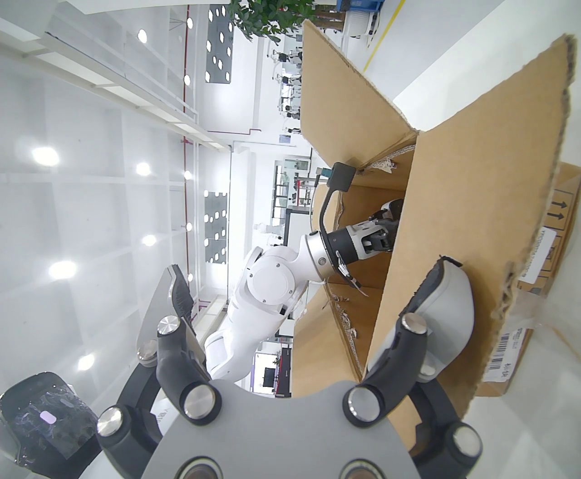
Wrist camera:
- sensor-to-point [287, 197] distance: 5.7 metres
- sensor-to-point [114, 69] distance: 3.2 metres
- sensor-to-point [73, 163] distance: 3.1 metres
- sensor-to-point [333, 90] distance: 0.2 metres
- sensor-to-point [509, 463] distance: 0.2 metres
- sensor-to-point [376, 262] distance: 0.5 metres
